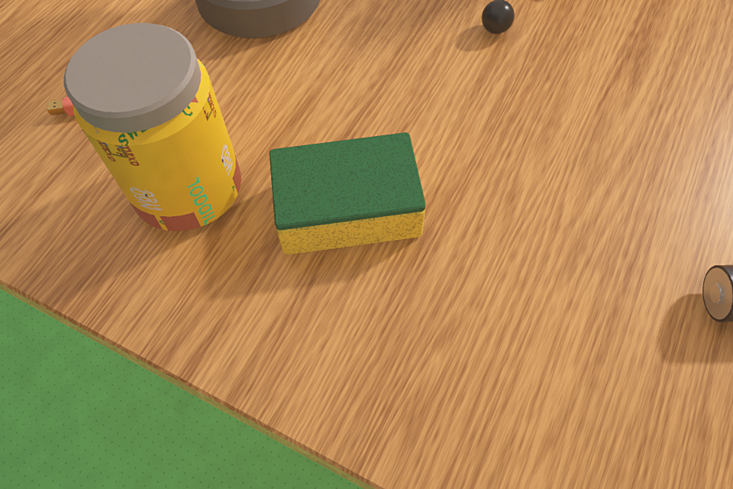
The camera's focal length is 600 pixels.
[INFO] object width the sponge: 90 mm
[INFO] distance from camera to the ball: 462 mm
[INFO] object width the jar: 72 mm
